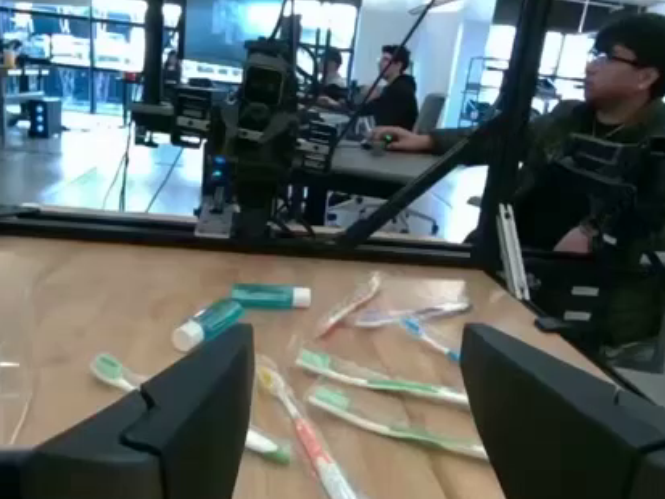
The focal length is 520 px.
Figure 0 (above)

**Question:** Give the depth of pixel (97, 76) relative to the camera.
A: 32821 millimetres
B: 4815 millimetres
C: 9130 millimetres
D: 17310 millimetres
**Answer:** B

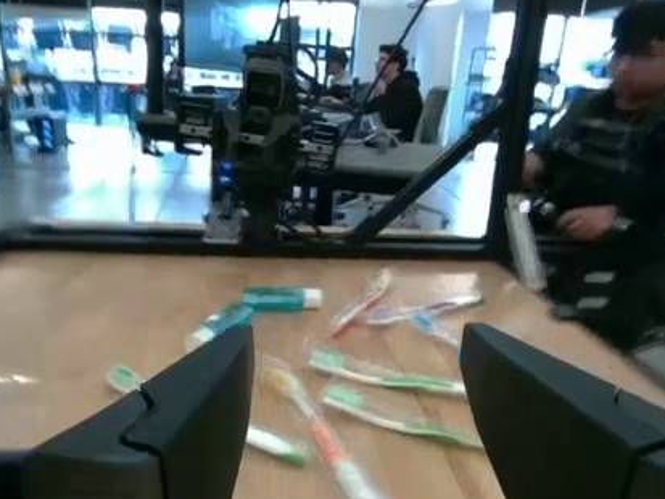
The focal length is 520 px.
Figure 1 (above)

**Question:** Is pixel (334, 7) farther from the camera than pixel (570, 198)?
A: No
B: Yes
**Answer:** B

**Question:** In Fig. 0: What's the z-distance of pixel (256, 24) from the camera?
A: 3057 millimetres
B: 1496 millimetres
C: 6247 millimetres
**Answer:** B

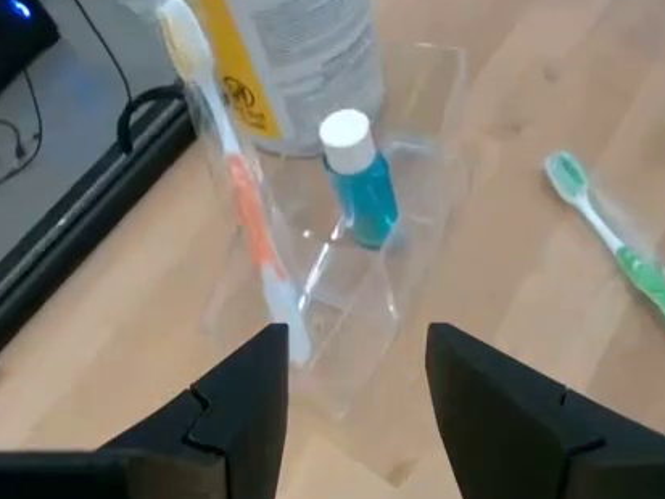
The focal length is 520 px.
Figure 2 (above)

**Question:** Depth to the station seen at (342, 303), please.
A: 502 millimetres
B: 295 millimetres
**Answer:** B

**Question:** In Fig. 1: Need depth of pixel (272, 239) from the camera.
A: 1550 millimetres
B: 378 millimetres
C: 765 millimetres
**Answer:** C

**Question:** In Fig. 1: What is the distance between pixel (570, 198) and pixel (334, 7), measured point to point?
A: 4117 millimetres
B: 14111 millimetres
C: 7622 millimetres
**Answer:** A

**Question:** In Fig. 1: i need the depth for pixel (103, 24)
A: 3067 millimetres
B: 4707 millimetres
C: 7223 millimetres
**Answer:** B

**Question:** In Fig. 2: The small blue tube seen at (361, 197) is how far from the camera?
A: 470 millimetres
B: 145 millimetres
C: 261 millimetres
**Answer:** C

